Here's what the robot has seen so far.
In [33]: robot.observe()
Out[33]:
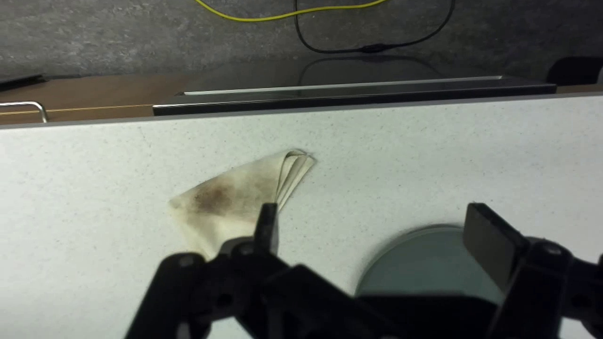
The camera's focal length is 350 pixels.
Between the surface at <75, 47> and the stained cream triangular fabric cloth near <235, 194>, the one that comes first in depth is the stained cream triangular fabric cloth near <235, 194>.
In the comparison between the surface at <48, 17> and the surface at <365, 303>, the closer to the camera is the surface at <365, 303>.
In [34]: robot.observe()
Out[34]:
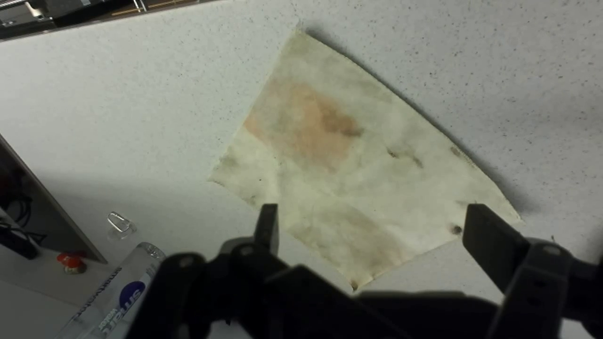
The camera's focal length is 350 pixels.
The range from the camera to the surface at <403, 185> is 39.5 cm.
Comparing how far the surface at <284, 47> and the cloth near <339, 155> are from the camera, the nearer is the surface at <284, 47>.
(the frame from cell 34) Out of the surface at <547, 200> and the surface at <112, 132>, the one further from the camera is the surface at <112, 132>.
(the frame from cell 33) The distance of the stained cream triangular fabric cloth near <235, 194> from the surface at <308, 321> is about 39.0 cm.
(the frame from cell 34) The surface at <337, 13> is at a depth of 30.8 cm.
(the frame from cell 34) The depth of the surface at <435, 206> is 39.8 cm.
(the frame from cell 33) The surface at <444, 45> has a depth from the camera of 126.3 cm.
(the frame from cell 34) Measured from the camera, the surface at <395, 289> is 52.3 cm away.
